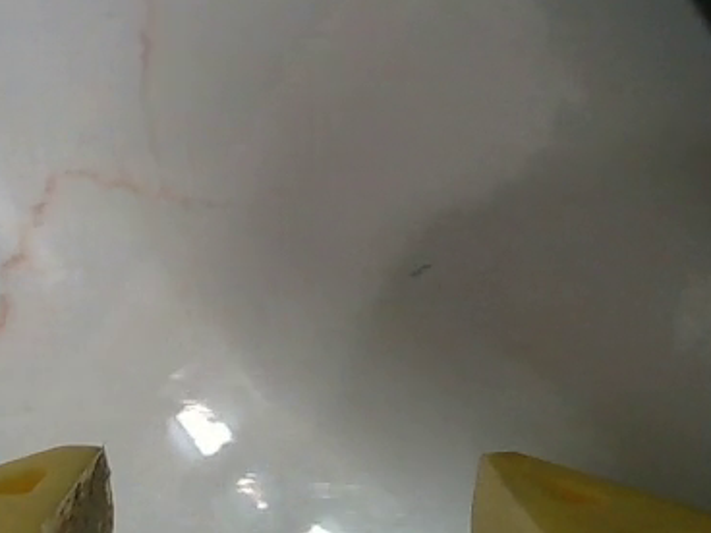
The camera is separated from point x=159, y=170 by 134 millimeters.
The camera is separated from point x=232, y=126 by 130 millimeters.
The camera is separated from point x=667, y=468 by 116 millimeters.
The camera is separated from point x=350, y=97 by 124 millimeters.
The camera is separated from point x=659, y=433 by 116 millimeters.
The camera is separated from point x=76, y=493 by 80 millimeters.
